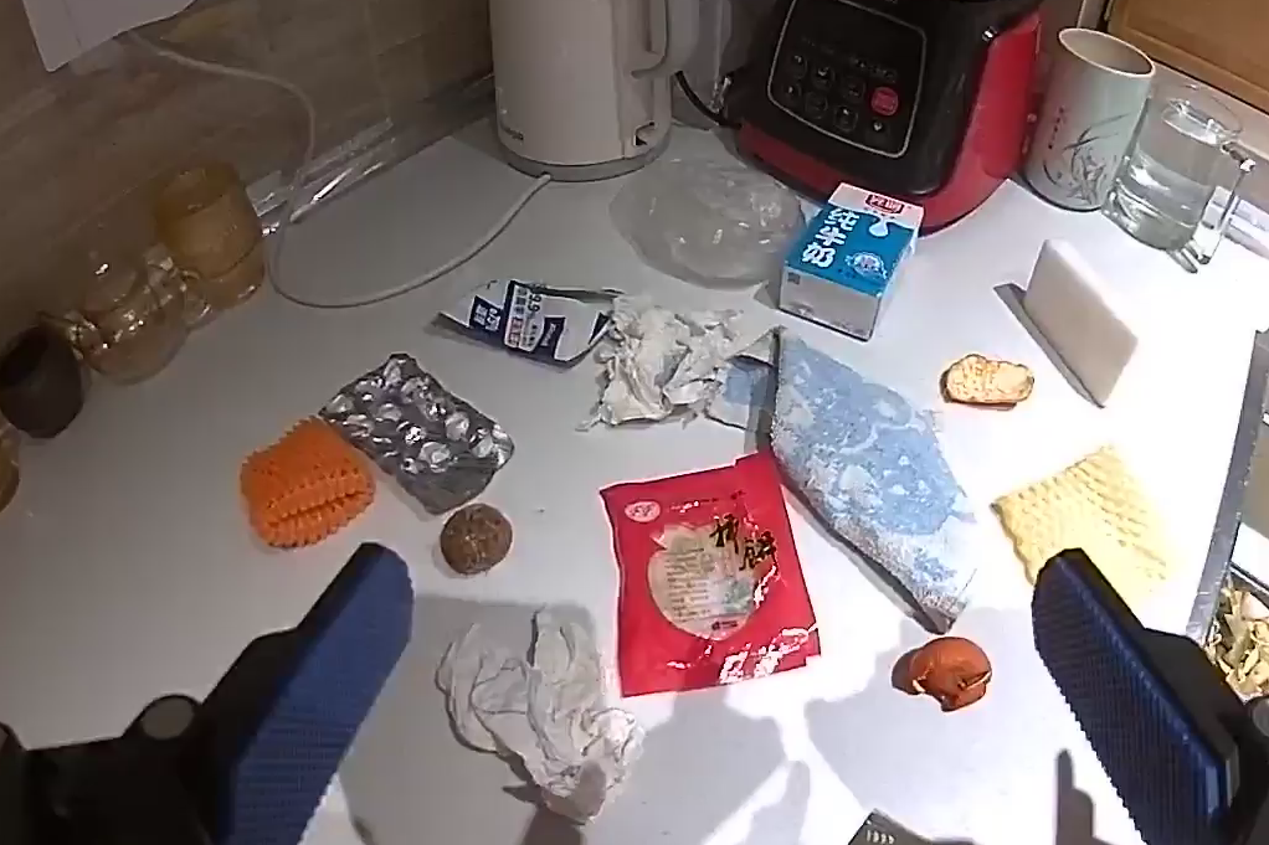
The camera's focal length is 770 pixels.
To crop the red wrapper located at [709, 599] out of the photo while keeping the white sponge block located at [1068, 303], which edge should you trim from: bottom or top?
A. bottom
B. top
=> A
From the camera's angle, does the white sponge block located at [1068, 303] head right if it's pushed away from the red wrapper located at [709, 599]?
A. no
B. yes
=> B
A sideways reach starts at the white sponge block located at [1068, 303] and ends at the red wrapper located at [709, 599]. Which image direction is that, left or right?
A. left
B. right
=> A
